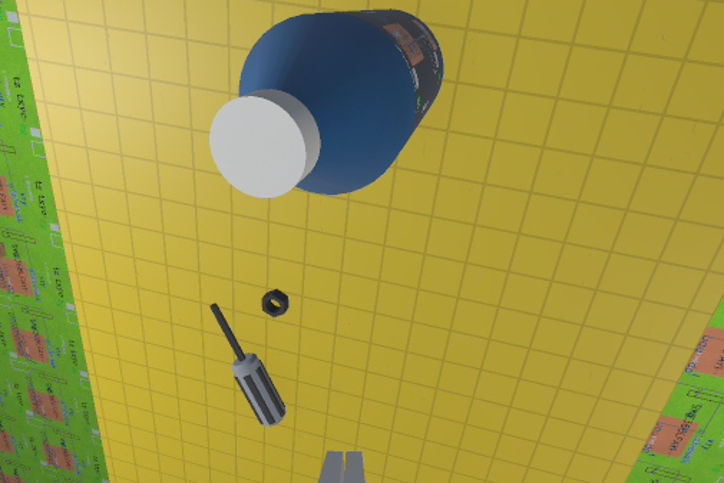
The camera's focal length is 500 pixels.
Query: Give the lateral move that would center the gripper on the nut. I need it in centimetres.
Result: 8.3 centimetres left
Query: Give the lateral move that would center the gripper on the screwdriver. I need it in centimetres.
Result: 10.2 centimetres left
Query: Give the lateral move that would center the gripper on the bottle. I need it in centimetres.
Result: 0.5 centimetres left
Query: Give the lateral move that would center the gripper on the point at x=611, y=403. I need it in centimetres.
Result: 18.6 centimetres right
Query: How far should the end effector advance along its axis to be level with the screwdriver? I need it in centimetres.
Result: 22.4 centimetres
